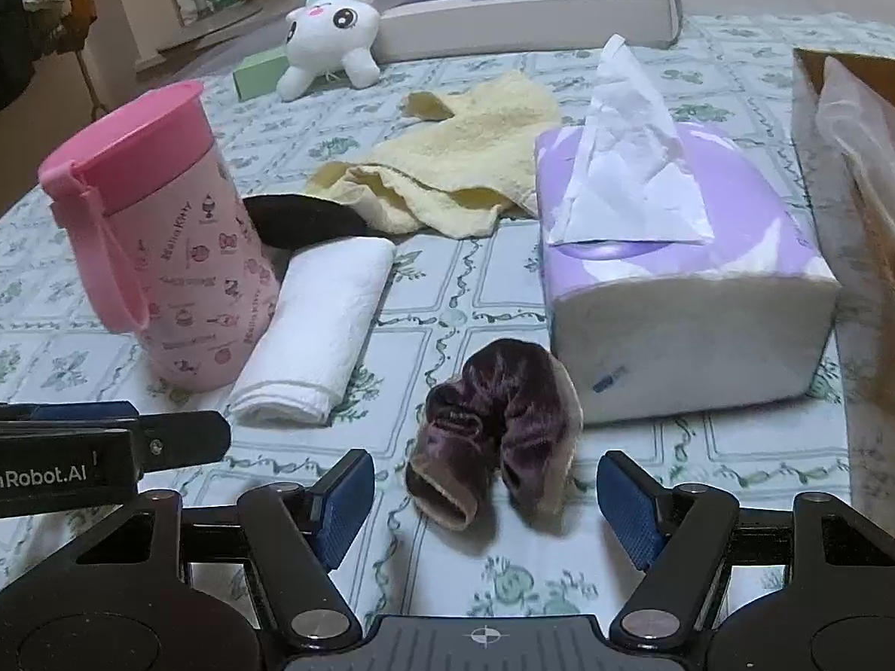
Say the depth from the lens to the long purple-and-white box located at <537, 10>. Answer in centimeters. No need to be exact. about 54 centimeters
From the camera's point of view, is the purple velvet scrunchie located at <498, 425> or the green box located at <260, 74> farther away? the green box
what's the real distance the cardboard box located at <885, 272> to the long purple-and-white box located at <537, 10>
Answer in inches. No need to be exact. about 20 inches
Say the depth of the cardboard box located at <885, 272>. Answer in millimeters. about 147 millimeters
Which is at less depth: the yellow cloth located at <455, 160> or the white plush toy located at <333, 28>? the yellow cloth
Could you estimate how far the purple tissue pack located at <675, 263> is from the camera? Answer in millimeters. about 164 millimeters
